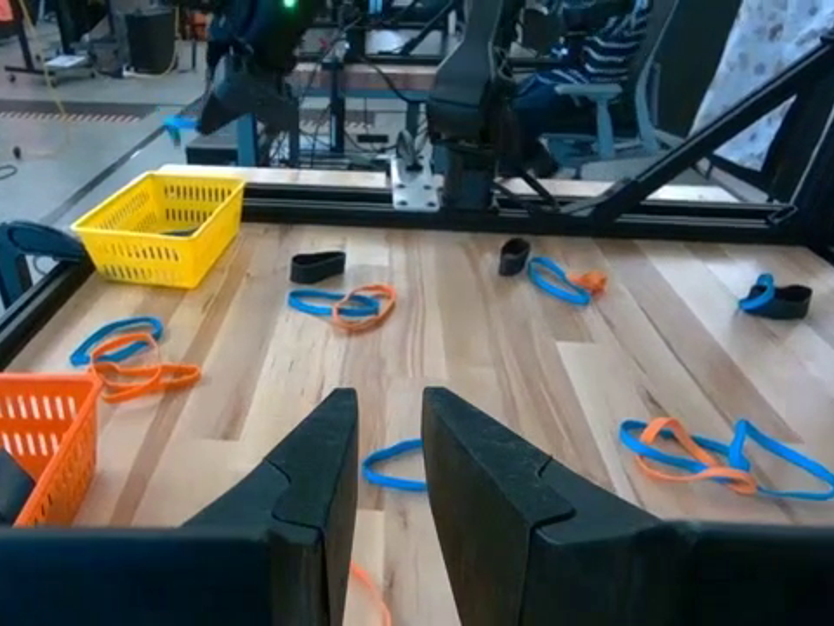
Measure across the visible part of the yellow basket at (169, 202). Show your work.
True size ≈ 14.6 cm
Opposite edges: (75, 223), (235, 234)
Size in the image = √((235 - 75)² + (234 - 223)²) = 160 px
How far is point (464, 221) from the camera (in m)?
0.610
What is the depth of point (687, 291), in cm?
51.3
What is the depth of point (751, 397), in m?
0.390
